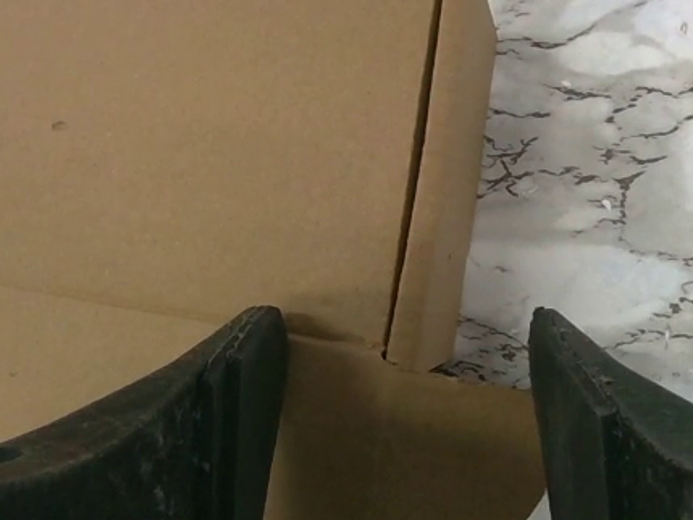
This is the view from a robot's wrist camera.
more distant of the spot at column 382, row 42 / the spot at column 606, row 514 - the spot at column 382, row 42
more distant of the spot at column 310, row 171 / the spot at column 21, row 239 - the spot at column 21, row 239
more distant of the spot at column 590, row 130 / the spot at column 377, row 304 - the spot at column 590, row 130
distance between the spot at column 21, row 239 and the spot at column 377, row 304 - 3.6 inches
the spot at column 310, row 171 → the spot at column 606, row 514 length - 3.8 inches
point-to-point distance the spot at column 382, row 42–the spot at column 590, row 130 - 2.7 inches
